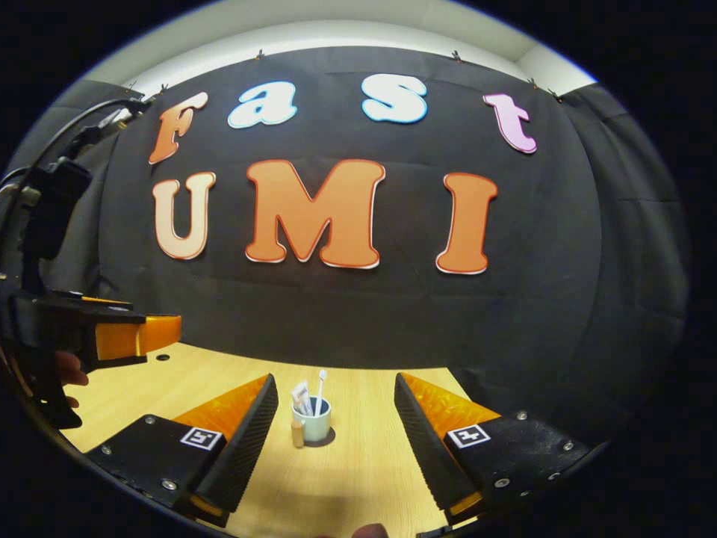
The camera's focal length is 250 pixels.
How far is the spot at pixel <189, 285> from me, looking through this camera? around 63.1 centimetres
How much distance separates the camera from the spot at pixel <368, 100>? around 51.9 centimetres
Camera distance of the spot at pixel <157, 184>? around 55.1 centimetres
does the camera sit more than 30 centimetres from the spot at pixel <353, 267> yes
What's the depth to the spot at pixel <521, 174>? around 53.6 centimetres
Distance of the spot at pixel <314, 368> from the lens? around 67.8 centimetres
